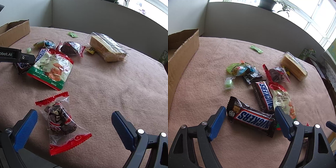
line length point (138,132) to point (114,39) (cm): 83
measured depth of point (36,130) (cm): 12
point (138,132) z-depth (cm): 7
